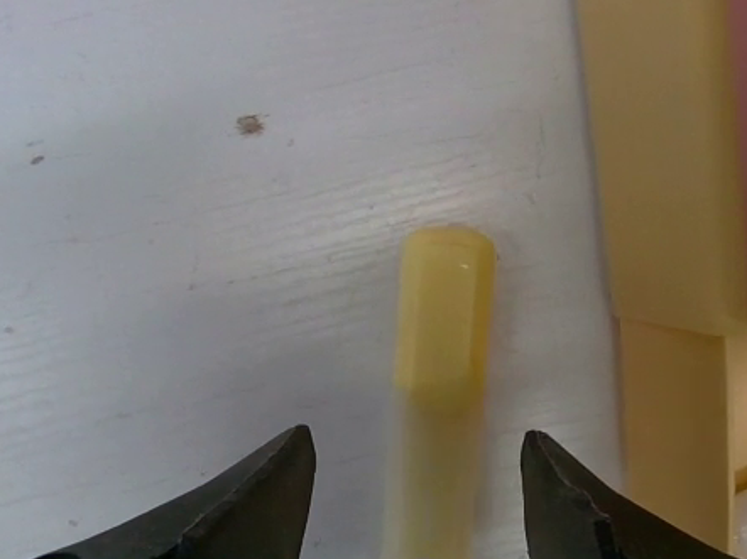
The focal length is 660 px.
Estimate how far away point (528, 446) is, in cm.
14.9
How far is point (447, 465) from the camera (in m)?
0.173
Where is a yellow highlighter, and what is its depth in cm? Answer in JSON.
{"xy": [448, 262], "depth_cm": 16.2}
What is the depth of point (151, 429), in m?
0.180
